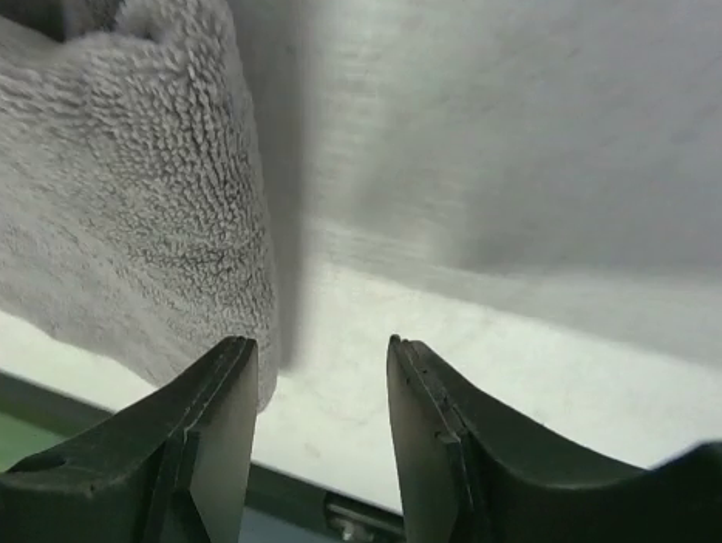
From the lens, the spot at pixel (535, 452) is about 7.8 centimetres away.
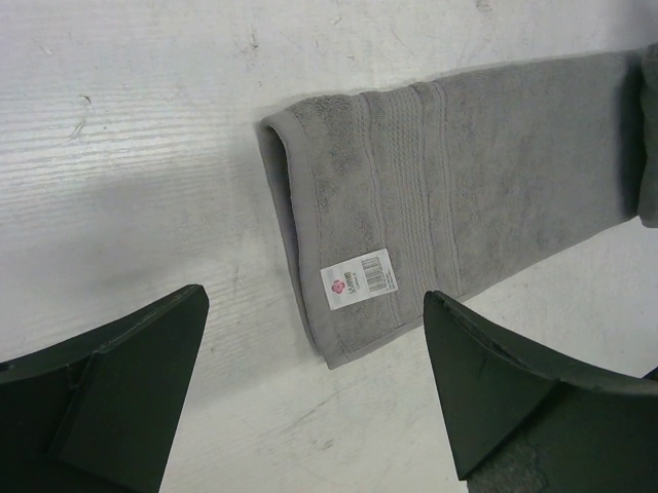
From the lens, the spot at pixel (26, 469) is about 6.6 centimetres away.
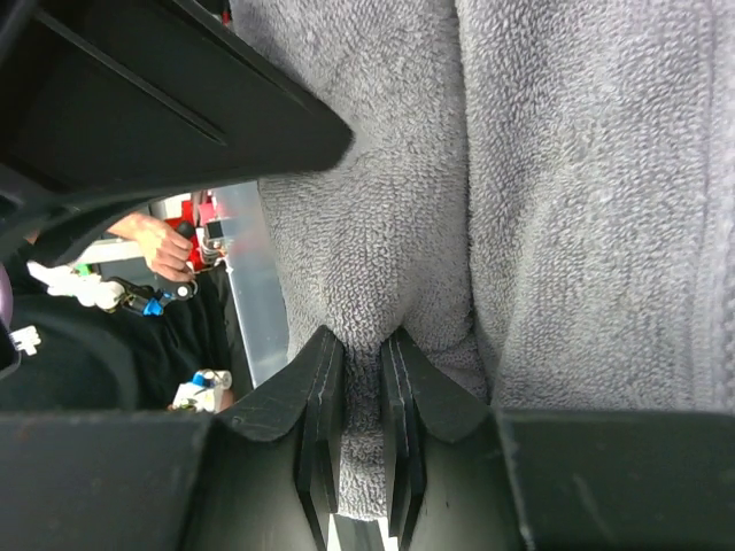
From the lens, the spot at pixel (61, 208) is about 11.4 centimetres away.
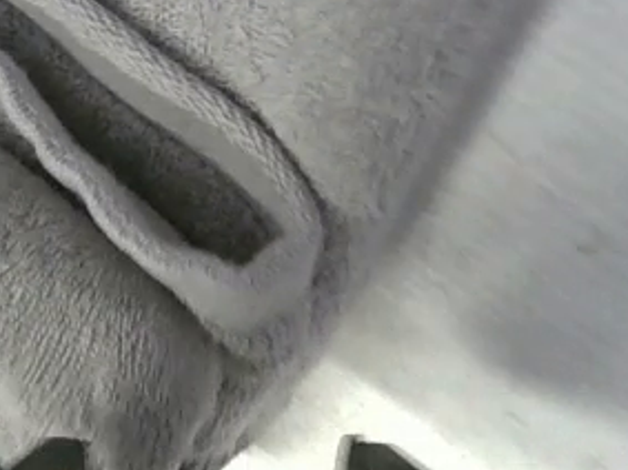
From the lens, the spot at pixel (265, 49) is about 12.7 centimetres away.
